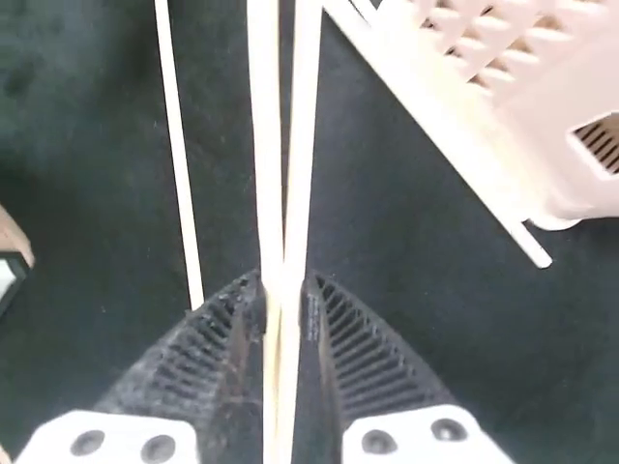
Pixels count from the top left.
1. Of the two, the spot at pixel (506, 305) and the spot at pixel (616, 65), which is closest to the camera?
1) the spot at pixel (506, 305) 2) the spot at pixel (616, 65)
2
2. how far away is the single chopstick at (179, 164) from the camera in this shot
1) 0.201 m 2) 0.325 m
1
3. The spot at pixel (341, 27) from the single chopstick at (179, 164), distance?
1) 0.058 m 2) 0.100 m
2
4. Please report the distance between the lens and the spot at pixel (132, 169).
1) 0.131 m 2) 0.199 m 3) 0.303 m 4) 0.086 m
2
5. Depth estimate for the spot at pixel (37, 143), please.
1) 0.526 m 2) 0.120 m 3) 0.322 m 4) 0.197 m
4
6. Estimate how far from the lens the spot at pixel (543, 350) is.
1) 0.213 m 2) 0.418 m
1
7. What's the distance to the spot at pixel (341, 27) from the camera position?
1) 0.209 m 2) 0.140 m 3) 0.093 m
1
